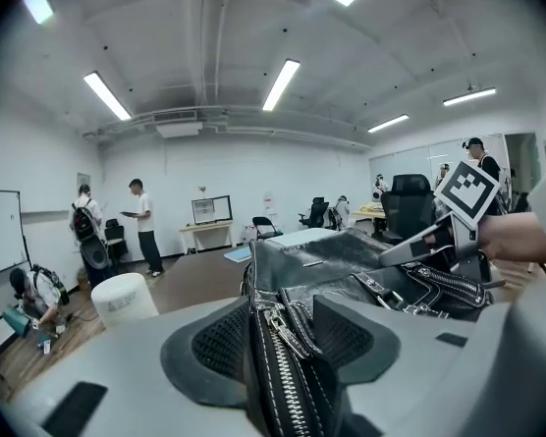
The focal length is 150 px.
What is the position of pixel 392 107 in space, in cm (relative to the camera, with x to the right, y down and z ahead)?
(368.9, -358.7, 321.6)

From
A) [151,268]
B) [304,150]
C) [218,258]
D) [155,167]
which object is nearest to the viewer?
[218,258]

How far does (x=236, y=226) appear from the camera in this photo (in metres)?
3.771

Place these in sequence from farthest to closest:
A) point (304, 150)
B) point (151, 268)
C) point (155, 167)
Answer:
point (304, 150) > point (155, 167) > point (151, 268)

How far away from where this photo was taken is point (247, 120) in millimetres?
3513

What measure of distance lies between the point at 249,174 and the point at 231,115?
5.346 feet

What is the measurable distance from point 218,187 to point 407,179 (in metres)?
3.667

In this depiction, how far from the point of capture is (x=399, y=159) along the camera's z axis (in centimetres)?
377.5

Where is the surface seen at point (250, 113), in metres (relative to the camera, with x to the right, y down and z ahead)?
(-0.587, -2.662, 3.316)

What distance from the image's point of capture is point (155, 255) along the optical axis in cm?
234.9

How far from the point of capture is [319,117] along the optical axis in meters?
3.219

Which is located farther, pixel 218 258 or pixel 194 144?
pixel 194 144

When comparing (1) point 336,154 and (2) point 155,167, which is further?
(1) point 336,154

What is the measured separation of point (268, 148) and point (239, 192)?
149.3 centimetres

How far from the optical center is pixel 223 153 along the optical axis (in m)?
3.593

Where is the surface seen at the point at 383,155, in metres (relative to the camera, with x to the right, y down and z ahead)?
(3.881, -2.288, 4.258)

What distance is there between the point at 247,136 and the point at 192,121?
148.6 cm

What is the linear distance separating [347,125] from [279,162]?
93.23 inches

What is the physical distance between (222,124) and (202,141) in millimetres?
780

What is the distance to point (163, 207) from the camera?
3181mm

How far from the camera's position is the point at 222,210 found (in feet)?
9.197

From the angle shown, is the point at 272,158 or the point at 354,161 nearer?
the point at 272,158

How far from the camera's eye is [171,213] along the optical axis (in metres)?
3.260
